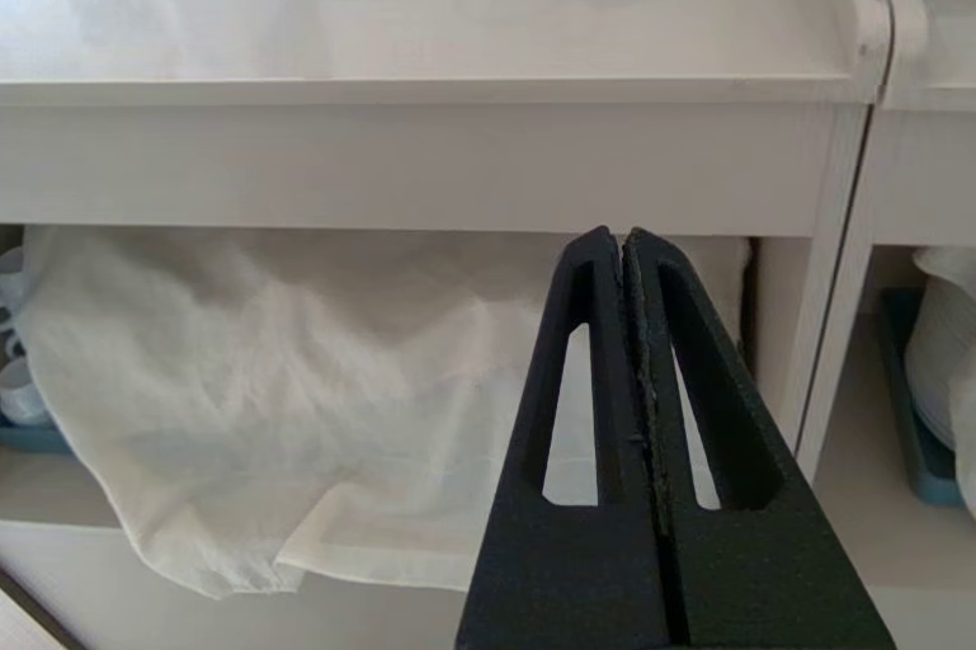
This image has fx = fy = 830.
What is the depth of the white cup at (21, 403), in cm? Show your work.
Real size ≈ 6.7 cm
Opposite edges: (5, 368), (31, 425)
Size in the image = √((31 − 5)² + (425 − 368)²) = 63 px
Depth = focal length × real size ÷ size in the image = 830 × 6.7 ÷ 63 = 88.3 cm
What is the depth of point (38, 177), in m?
0.500
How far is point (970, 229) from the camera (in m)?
0.449
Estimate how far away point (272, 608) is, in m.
0.894
